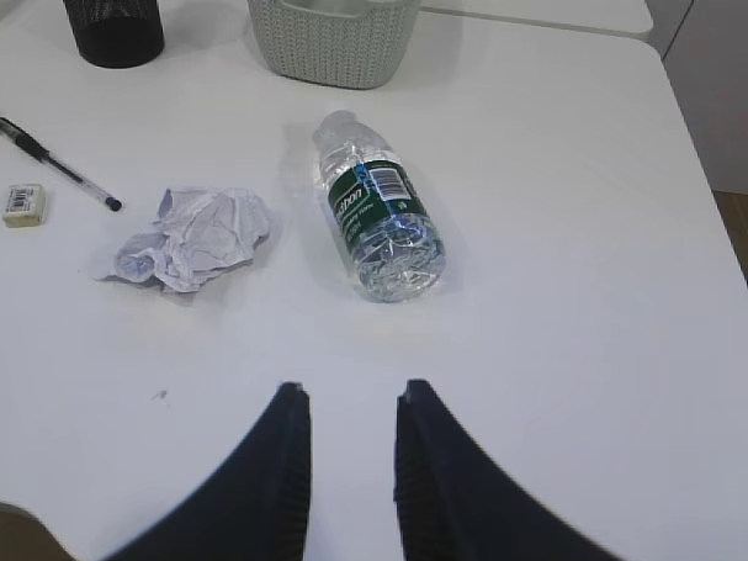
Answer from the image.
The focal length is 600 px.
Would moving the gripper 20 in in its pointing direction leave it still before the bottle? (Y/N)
N.

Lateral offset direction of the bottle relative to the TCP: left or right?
Right.

